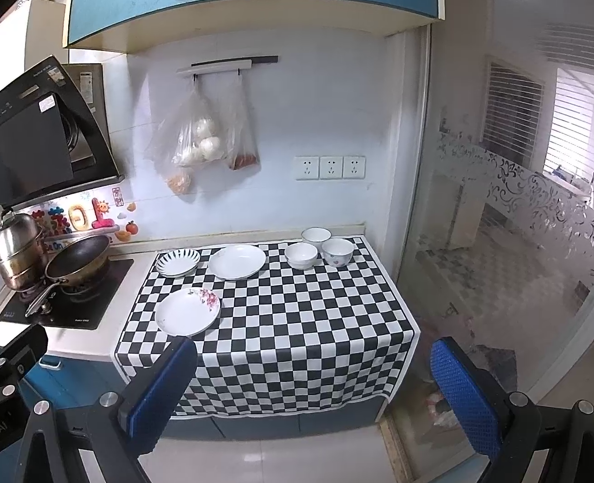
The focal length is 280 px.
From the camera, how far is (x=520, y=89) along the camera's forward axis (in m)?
0.369

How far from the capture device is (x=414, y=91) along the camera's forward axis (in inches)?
29.98

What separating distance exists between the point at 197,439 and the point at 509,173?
1.573 m

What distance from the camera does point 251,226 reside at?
43.48 inches

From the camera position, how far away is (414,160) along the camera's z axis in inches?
34.76

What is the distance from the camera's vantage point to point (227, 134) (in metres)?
0.871

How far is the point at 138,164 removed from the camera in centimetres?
92.7

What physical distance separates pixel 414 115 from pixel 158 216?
1022 mm

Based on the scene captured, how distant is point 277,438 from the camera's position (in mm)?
1078

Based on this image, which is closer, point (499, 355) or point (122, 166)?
point (499, 355)

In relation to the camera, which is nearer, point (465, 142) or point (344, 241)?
point (465, 142)

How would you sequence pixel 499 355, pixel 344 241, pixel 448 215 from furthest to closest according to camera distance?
pixel 344 241 > pixel 448 215 > pixel 499 355

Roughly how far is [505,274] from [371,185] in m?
0.648

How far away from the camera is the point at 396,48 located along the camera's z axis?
735 mm

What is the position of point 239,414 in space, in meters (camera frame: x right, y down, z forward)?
(-0.205, 0.583, 0.814)

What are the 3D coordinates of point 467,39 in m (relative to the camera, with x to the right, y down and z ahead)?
(0.419, -0.527, 0.478)

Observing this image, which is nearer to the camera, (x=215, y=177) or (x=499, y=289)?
(x=499, y=289)

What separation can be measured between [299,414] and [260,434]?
27.7 cm

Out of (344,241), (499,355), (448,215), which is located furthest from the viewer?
(344,241)

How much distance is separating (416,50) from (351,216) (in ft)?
2.271

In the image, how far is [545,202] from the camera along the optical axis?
0.370 m

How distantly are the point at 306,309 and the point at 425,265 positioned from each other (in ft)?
1.458

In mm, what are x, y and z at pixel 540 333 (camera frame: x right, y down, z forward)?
(481, 175, 377)
